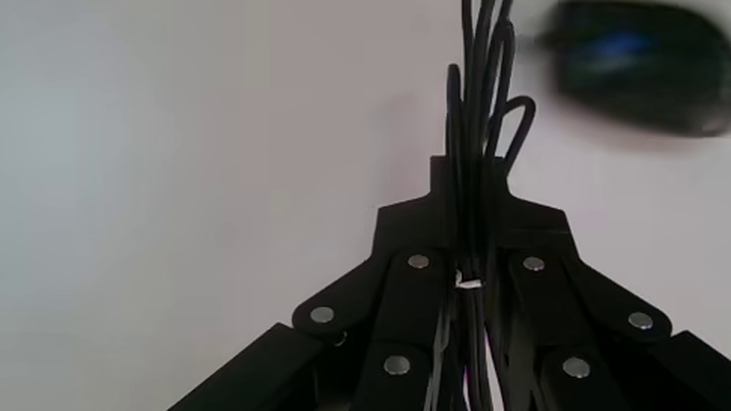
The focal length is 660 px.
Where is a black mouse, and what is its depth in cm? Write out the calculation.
Position in the image: (649, 70)
Opposite edges: (631, 120), (658, 3)
Apparent size = √((658 - 631)² + (120 - 3)²) = 120 px
Actual size ≈ 5.4 cm
Distance from the camera = focal length × actual size / apparent size = 660 × 5.4 / 120 = 29.7 cm
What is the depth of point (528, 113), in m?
0.273
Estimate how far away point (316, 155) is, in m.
0.244
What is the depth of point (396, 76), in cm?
25.9
